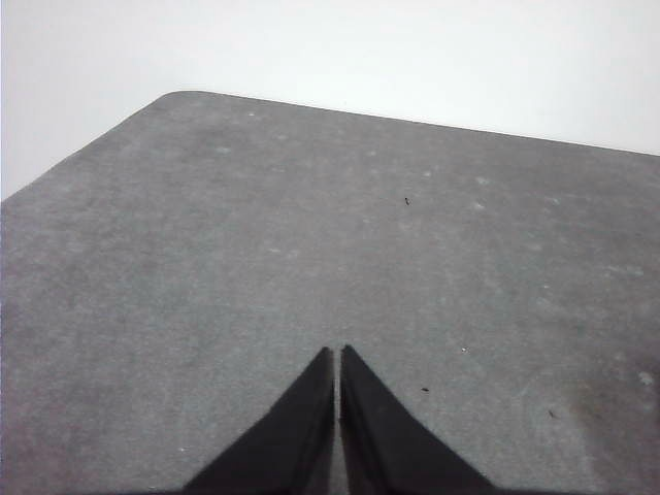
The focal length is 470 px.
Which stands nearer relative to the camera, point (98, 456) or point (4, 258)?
point (98, 456)

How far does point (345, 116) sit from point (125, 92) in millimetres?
341

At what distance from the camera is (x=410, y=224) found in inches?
17.72

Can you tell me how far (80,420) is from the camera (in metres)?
0.234

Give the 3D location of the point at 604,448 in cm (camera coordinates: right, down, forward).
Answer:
(14.6, 10.9, 25.6)

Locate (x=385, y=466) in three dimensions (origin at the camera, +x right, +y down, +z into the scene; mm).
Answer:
(7, 33, 72)

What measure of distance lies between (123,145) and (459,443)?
46.7 cm

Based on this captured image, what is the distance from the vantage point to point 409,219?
18.12 inches

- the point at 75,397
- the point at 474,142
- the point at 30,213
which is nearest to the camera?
the point at 75,397

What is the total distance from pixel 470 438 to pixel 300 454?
204mm

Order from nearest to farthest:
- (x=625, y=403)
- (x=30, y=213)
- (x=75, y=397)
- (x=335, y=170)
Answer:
(x=75, y=397), (x=625, y=403), (x=30, y=213), (x=335, y=170)

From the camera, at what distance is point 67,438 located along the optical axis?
0.225 meters

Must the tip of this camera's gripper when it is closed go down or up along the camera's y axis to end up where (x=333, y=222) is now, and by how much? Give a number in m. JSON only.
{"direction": "up", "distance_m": 0.054}

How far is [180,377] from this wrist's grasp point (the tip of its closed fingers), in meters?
0.172

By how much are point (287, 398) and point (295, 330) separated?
21.5 centimetres

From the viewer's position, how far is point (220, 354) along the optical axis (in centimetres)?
28.2

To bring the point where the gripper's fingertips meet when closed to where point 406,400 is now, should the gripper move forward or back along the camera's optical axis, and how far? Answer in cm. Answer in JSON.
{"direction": "forward", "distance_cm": 14.5}

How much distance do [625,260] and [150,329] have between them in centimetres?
41.4

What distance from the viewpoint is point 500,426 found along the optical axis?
0.855ft

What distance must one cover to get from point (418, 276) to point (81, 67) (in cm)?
63.0

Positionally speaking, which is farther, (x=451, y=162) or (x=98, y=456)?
(x=451, y=162)

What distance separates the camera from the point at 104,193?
1.421 feet

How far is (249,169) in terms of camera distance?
1.687ft

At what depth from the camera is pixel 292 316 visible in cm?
31.9

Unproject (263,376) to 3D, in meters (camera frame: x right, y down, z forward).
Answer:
(-0.043, 0.075, 0.271)

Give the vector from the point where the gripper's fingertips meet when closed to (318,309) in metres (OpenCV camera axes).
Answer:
(-0.015, 0.014, 0.204)

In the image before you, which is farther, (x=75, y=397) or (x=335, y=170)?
(x=335, y=170)
